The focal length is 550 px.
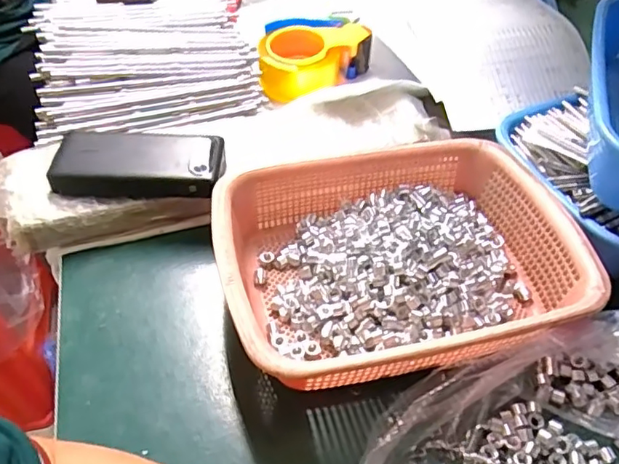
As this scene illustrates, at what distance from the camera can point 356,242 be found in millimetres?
480

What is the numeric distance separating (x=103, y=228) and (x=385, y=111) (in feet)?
1.076

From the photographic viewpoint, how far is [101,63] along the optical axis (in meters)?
0.620

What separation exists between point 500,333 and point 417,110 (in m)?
0.316

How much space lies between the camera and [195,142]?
1.736 feet

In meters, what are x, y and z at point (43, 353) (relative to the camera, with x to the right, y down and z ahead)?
(-0.531, 0.243, 1.111)

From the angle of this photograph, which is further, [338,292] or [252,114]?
[252,114]

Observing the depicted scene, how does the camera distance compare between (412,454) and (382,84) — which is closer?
(412,454)

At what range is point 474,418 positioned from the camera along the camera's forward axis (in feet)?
1.361

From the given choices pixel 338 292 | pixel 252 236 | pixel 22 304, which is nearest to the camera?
pixel 338 292

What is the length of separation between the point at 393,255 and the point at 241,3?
0.571 metres

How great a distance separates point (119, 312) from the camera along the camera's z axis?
1.571ft

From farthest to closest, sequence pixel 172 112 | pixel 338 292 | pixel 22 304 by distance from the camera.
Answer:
pixel 22 304 > pixel 172 112 > pixel 338 292

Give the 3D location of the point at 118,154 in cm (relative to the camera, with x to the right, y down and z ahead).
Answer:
(-17.8, -7.2, 51.9)

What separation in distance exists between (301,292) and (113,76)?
336 millimetres

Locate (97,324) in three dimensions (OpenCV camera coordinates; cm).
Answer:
(-17.9, 7.8, 46.9)

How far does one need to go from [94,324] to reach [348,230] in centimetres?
23.4

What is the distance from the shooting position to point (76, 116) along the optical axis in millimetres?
589

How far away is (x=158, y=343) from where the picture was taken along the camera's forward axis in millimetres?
461

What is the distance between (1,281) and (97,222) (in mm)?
654

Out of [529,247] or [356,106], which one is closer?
[529,247]

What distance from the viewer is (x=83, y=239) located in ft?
1.691

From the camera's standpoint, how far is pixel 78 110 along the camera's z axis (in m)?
0.590
